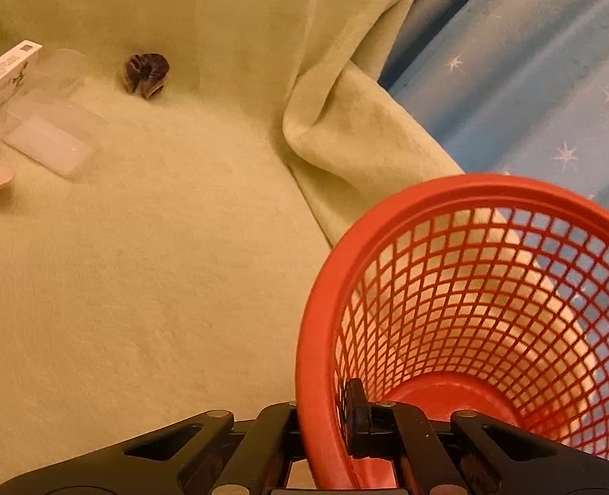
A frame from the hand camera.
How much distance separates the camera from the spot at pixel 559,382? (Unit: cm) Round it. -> 17 centimetres
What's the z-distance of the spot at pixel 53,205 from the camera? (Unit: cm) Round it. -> 22 centimetres
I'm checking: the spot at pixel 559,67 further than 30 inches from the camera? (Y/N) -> N
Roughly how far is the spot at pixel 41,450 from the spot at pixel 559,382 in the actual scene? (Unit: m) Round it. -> 0.29 metres
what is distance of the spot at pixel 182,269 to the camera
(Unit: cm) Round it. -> 27 centimetres
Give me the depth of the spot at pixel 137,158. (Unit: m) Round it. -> 0.32 metres
